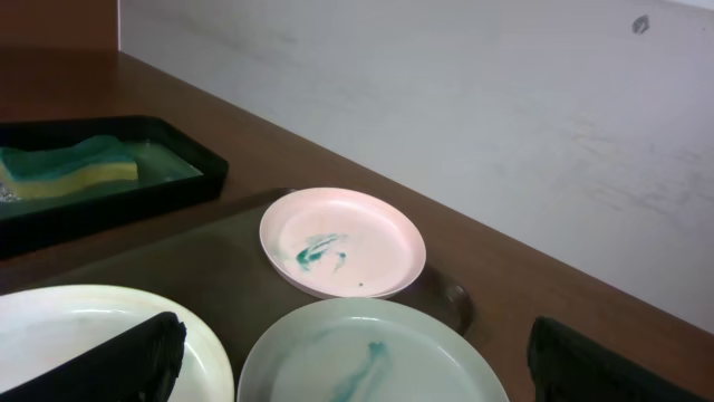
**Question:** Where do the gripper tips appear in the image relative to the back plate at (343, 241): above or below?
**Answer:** In the image, the gripper tips are below the back plate at (343, 241).

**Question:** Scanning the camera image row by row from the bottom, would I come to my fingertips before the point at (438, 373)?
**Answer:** No.

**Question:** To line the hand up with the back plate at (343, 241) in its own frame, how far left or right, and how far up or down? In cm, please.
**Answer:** Move 1.5 centimeters to the left and 15.2 centimeters down.

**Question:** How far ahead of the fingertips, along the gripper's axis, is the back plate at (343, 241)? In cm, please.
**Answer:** Roughly 29.8 centimeters.

